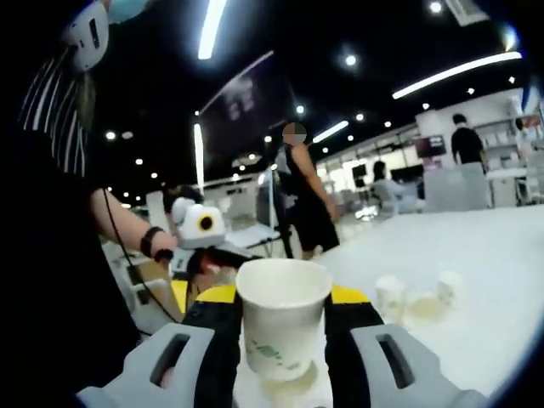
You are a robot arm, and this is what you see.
Prompt: For pixel (138, 257) and pixel (331, 155), which is farther from the camera?
Response: Pixel (331, 155)

Prompt: Pixel (359, 236) — depth in cm?
Response: 85 centimeters

Prompt: What is the distance between pixel (138, 257) and pixel (276, 197), measured point to point in cm?
Response: 175 centimeters

Prompt: Could you tell me how far apart pixel (388, 248) and pixel (203, 277) really are in cm?
Response: 63 centimeters

Prompt: If you measured straight from pixel (359, 236) to pixel (158, 201) with a ruler, what would you get in cm?
Response: 599 centimeters

